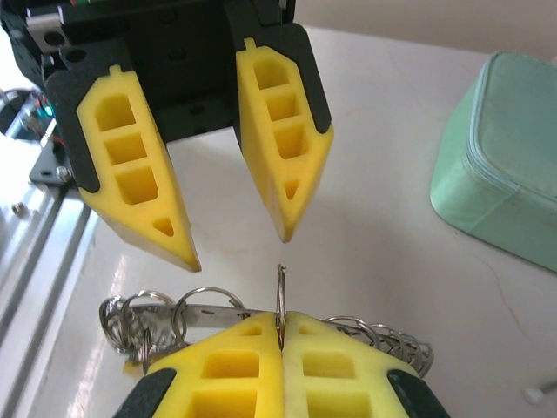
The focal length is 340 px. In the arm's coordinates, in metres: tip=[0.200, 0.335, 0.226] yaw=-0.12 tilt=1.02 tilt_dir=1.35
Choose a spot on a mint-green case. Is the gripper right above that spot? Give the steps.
Mint-green case: pixel (493, 185)
Going straight down, the gripper lands at: (238, 387)
Error right in the picture ≈ 0.223 m
Error up in the picture ≈ 0.166 m
Picture right, in the arm's axes = (cos(yaw), sin(yaw)) = (cos(-0.12), sin(-0.12)) = (0.993, -0.120)
Picture up, in the arm's axes = (-sin(yaw), cos(yaw)) = (0.120, 0.993)
Move = error right × picture right + error up × picture up = 0.223 × (0.993, -0.120) + 0.166 × (0.120, 0.993) = (0.241, 0.138) m
New position = tip + move = (0.200, 0.335) + (0.241, 0.138) = (0.441, 0.473) m
Distance to move = √(0.241² + 0.138²) = 0.278 m
Lined up (within 0.02 m)? 0.278 ≥ 0.02, so no
